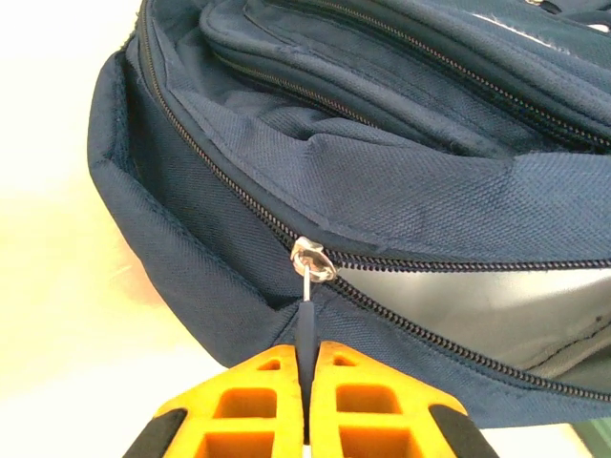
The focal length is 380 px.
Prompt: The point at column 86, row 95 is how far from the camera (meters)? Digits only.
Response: 0.217

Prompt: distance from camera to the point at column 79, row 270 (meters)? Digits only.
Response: 0.184

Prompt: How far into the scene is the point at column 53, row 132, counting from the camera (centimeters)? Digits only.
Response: 20.5

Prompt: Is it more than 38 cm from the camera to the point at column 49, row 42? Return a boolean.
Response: false

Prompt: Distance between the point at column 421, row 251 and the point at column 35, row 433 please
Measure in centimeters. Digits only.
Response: 17.7

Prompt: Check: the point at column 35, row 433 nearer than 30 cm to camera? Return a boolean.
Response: true

